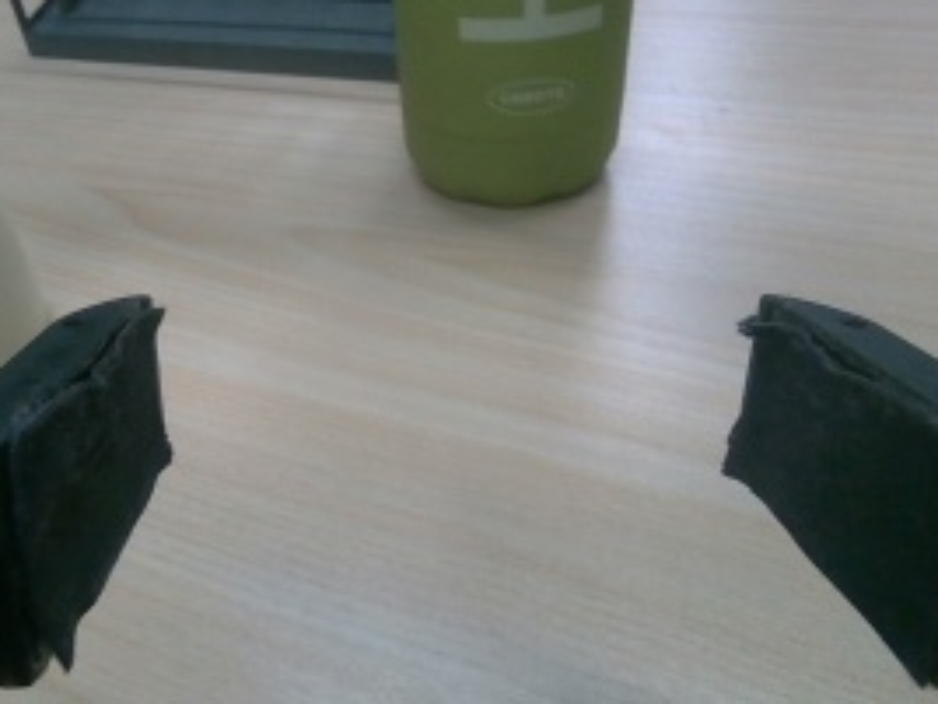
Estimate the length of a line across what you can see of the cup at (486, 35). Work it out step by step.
Actual size: about 6.4 cm
Opposite edges: (400, 35), (628, 35)
Apparent size = 628 - 400 = 228 px
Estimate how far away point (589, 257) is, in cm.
21.6
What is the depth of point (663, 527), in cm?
14.7
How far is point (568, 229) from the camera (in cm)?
22.9
